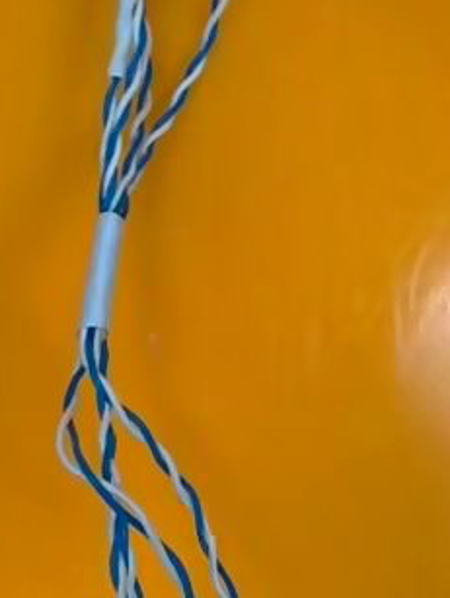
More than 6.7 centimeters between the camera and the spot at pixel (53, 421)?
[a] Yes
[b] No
a
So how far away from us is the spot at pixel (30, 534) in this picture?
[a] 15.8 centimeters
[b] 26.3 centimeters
a
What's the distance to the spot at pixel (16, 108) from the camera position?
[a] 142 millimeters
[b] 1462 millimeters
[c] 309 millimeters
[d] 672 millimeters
a
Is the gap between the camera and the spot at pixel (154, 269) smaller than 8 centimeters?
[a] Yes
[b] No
b
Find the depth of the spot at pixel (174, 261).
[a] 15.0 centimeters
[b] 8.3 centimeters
a
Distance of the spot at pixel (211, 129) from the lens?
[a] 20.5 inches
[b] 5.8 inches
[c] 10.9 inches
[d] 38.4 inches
b
